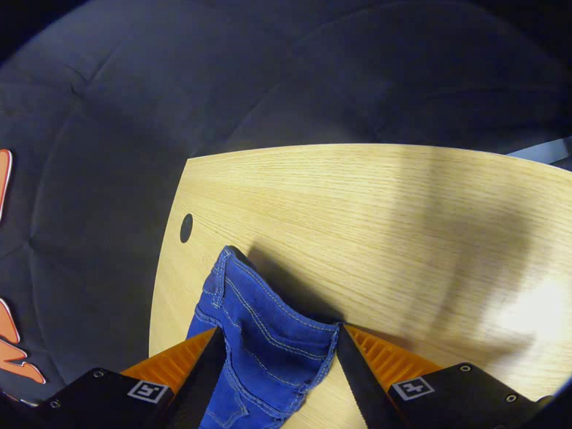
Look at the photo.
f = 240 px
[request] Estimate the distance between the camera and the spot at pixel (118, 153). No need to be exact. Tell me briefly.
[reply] 0.50m from the camera.
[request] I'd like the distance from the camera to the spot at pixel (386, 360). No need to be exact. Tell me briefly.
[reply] About 0.08m.
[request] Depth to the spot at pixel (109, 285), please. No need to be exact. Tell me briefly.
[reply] Roughly 0.52m.
